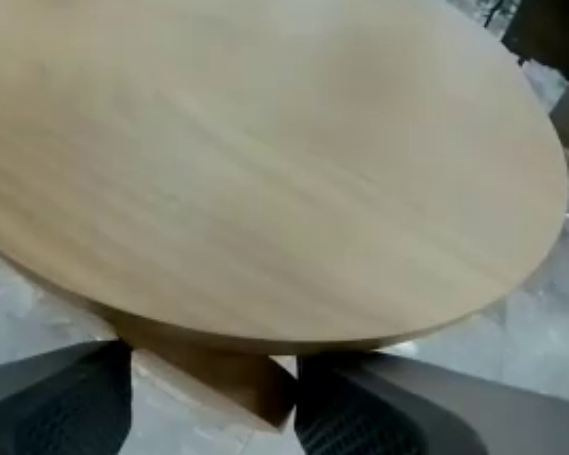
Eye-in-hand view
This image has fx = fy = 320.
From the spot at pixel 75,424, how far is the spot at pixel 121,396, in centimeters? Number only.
2.3
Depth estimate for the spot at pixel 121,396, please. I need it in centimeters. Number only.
8.5
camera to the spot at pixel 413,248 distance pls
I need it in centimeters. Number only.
8.7
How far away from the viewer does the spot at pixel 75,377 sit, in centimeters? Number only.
6.3
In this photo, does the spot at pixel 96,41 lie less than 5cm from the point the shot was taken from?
no
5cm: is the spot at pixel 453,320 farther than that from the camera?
yes
